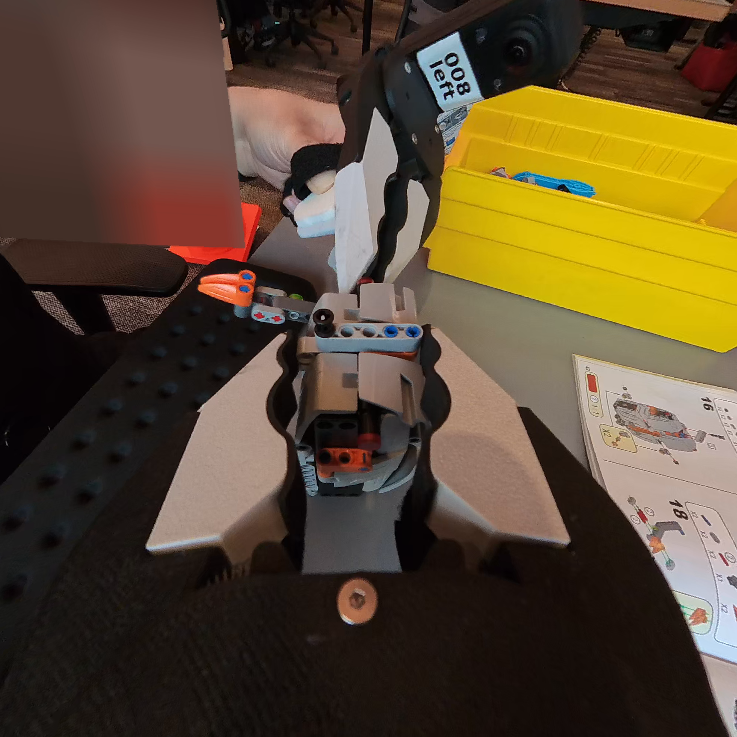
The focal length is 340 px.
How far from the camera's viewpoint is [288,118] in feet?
0.690

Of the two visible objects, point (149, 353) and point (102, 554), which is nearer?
point (102, 554)

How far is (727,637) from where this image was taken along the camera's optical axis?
176 mm

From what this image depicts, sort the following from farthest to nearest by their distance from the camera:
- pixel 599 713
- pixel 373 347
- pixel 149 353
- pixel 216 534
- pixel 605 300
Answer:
pixel 605 300 → pixel 149 353 → pixel 373 347 → pixel 216 534 → pixel 599 713

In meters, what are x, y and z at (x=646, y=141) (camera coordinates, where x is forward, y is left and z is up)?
(0.351, -0.285, 0.233)

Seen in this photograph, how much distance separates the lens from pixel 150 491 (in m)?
0.071

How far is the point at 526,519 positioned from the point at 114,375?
0.807 ft

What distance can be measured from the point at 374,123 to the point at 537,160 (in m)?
0.310

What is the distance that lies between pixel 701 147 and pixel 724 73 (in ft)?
14.570

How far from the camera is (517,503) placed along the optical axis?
69 millimetres

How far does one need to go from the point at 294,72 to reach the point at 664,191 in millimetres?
3138

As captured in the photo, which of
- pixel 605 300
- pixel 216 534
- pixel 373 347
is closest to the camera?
pixel 216 534

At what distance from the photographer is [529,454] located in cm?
7.9

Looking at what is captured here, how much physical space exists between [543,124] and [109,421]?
478 millimetres

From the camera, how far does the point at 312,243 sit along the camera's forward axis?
341mm

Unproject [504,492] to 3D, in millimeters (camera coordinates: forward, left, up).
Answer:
(71, -28, -25)

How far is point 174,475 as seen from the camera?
0.241ft

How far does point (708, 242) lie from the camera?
228 millimetres

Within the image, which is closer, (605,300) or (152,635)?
(152,635)

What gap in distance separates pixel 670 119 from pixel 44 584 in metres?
0.585

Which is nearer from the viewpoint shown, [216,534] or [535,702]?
[535,702]

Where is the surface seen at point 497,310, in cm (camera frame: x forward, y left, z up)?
(30.9, -11.5, 5.3)

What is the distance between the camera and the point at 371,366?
12.0 cm
